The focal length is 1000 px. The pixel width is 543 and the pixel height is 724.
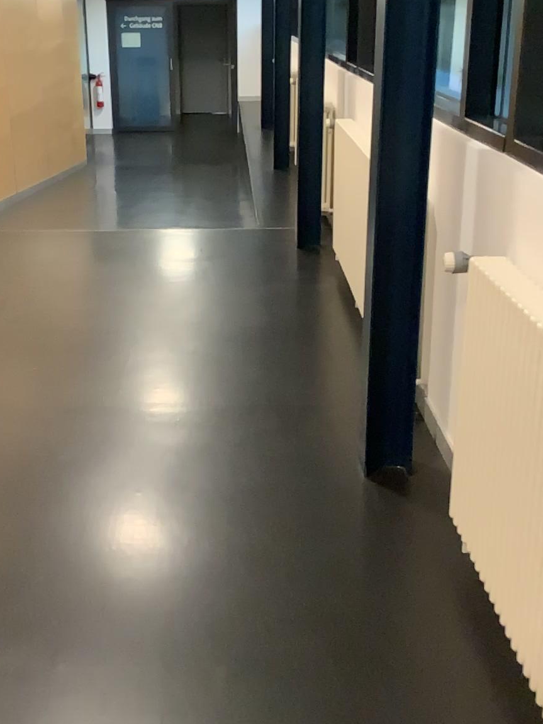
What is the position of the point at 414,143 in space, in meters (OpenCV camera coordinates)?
(0.42, -0.65, 2.96)

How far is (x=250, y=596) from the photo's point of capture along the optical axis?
8.48 feet

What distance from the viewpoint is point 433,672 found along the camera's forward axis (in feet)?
7.50

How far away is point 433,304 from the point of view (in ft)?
10.4

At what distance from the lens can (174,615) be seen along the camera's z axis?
2.50 metres

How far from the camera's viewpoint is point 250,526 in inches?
115

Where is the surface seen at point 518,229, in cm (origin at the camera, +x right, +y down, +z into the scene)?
(62, -33, 252)

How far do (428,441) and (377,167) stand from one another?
0.93 meters

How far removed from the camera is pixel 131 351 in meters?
4.35

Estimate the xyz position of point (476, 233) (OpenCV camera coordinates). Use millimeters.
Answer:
(606, -380, 2969)

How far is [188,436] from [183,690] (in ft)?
4.49

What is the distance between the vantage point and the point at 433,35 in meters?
3.10

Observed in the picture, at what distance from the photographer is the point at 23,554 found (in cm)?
276

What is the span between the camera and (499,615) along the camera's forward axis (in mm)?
2350
